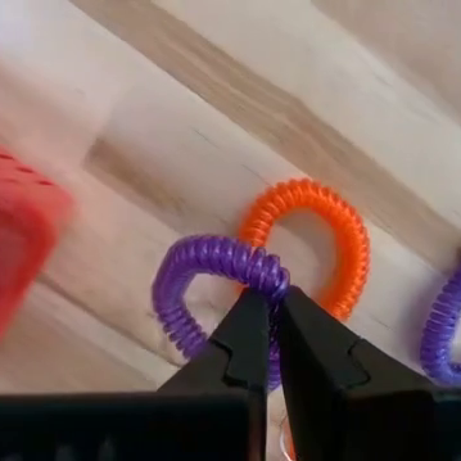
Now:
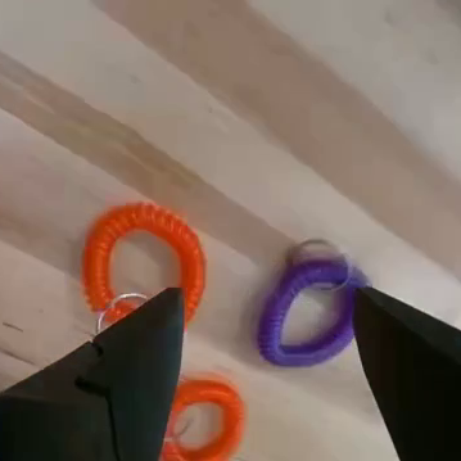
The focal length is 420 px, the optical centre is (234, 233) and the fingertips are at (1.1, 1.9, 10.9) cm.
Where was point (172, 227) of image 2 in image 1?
[332, 207]
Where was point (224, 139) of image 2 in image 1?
[394, 110]
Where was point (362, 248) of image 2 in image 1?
out of view
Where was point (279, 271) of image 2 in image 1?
[448, 267]
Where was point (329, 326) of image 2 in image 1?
out of view
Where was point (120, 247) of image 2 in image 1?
[274, 229]
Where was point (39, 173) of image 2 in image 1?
[202, 147]
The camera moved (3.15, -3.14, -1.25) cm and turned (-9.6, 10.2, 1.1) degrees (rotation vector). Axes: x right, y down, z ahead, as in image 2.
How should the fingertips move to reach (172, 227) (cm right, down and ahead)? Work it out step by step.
Match in image 1: (332, 207)
Lens distortion: small
Corrected for the turn = (332, 207) rotated by (9.6, -10.2, -1.1) degrees = (256, 135)
Disparity in y = 135 - 227 = -92 px
Pixels from centre = 135 - 233 = -98 px
Depth = (focal length · move down - pixels from centre · move ahead) / disparity = (420 · (-3.14) - (-98) · (-1.25)) / (-92) = (-1318.8 - 122.5) / (-92) = -1441.3 / (-92) = 15.7 cm
Right of the camera = (x - centre x) · depth / focal length = (172 - 234) · 15.7 / 420 = -2.3 cm
Down from the camera = (y - centre y) · depth / focal length = (227 - 233) · 15.7 / 420 = -0.2 cm
Offset = (right, down, depth) - fingertips = (-2.3, -0.2, 15.7) - (1.1, 1.9, 10.9) = (-3.4, -2.1, 4.8) cm
Between the fingers? no
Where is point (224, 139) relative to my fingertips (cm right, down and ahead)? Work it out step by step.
Match in image 1: (394, 110)
Lens distortion: small
Corrected for the turn = (394, 110) rotated by (9.6, -10.2, -1.1) degrees = (317, 35)
Disparity in y = 35 - 139 = -104 px
Pixels from centre = 35 - 233 = -198 px
Depth = (focal length · move down - pixels from centre · move ahead) / disparity = (420 · (-3.14) - (-198) · (-1.25)) / (-104) = (-1318.8 - 247.5) / (-104) = -1566.3 / (-104) = 15.1 cm
Right of the camera = (x - centre x) · depth / focal length = (224 - 234) · 15.1 / 420 = -0.4 cm
Down from the camera = (y - centre y) · depth / focal length = (139 - 233) · 15.1 / 420 = -3.4 cm
Offset = (right, down, depth) - fingertips = (-0.4, -3.4, 15.1) - (1.1, 1.9, 10.9) = (-1.5, -5.3, 4.2) cm
Between the fingers? no
